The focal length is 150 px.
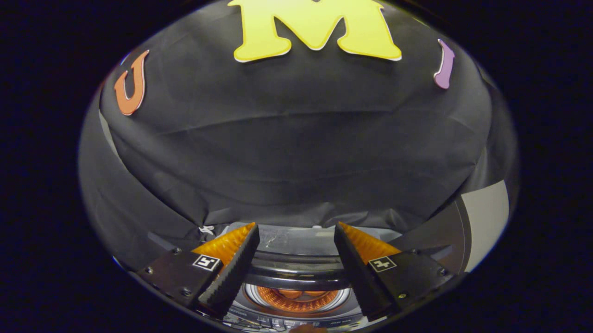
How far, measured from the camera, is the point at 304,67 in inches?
9.83

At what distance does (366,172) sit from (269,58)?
586 millimetres

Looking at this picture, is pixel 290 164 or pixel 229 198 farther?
pixel 229 198

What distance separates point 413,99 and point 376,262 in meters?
0.475

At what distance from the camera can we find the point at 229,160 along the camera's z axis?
500 mm

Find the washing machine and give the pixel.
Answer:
(297, 273)

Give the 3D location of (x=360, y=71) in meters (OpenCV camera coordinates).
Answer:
(0.137, -0.255, 0.248)

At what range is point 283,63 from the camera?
238 millimetres

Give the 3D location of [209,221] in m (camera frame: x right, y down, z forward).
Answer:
(-0.699, 0.466, 0.917)

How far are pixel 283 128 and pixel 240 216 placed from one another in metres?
0.867

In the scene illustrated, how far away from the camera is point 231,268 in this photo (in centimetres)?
6.4

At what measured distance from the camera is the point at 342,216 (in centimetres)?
101.7

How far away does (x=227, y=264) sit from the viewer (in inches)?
2.69

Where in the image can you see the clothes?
[297,294]

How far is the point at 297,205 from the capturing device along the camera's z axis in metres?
0.881

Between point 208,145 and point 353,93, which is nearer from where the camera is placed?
point 353,93

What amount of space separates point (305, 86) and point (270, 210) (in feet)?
2.733

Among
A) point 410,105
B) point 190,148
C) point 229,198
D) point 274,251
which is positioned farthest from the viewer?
point 229,198

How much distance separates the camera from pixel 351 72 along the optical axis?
0.254 m
